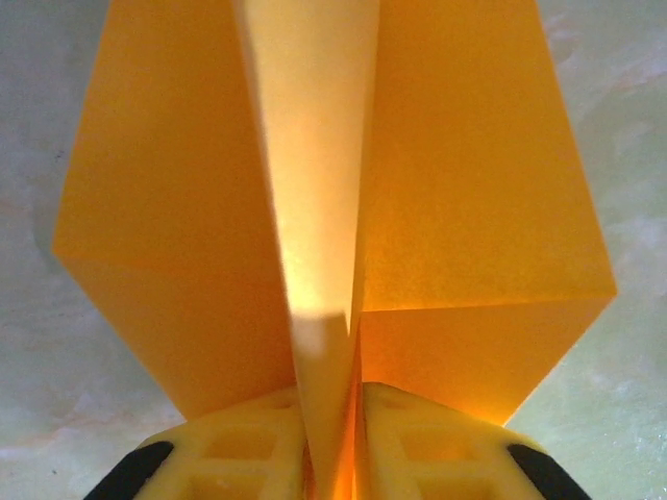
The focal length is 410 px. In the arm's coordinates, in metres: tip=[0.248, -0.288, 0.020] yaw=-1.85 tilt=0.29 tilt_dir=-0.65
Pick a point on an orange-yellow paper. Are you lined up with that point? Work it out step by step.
Orange-yellow paper: pixel (483, 254)
Spot straight below the gripper: (338, 377)
Gap right in the picture: about 0.026 m
Gap up in the picture: about 0.033 m
Picture right, in the arm's axes = (cos(yaw), sin(yaw)) = (cos(-1.85), sin(-1.85)) = (-0.276, -0.961)
Picture up, in the arm's axes = (-sin(yaw), cos(yaw)) = (0.961, -0.276)
Move = gap right * picture right + gap up * picture up = 0.026 * (-0.276, -0.961) + 0.033 * (0.961, -0.276) = (0.025, -0.034) m
Target = tip + move = (0.248, -0.288) + (0.025, -0.034) = (0.273, -0.322) m
Distance to move = sqrt(0.025^2 + (-0.034)^2) = 0.042 m
Lined up (within 0.02 m)? 0.042 >= 0.02, so no
